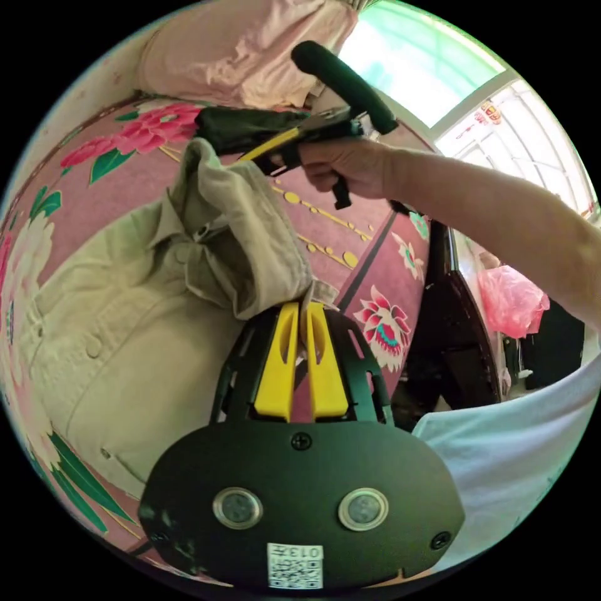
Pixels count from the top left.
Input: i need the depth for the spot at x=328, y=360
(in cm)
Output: 8.0 cm
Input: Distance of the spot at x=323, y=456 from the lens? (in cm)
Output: 4.1 cm
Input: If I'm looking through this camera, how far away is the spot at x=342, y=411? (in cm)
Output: 6.0 cm
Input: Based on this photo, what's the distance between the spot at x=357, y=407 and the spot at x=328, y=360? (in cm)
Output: 2.6 cm
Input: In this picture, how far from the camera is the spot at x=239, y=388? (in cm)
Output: 6.6 cm
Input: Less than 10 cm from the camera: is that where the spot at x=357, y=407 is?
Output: yes
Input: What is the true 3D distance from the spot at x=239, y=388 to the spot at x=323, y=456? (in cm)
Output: 4.3 cm
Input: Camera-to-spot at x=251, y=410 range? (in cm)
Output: 6.1 cm
